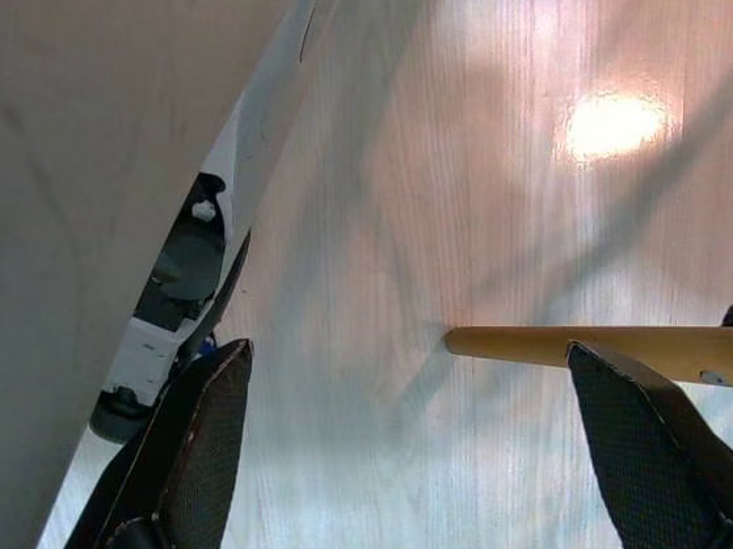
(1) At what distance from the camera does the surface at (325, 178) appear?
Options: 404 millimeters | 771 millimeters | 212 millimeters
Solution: 404 millimeters
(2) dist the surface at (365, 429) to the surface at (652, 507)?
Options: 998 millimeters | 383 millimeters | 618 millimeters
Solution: 383 millimeters
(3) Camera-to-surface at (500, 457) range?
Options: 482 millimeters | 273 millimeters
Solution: 482 millimeters
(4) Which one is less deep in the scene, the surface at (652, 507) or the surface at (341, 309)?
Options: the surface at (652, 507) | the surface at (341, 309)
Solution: the surface at (652, 507)
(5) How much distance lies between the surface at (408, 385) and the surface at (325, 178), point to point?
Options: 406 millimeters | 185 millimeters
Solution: 185 millimeters
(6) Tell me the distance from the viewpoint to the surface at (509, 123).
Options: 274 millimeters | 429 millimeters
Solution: 429 millimeters
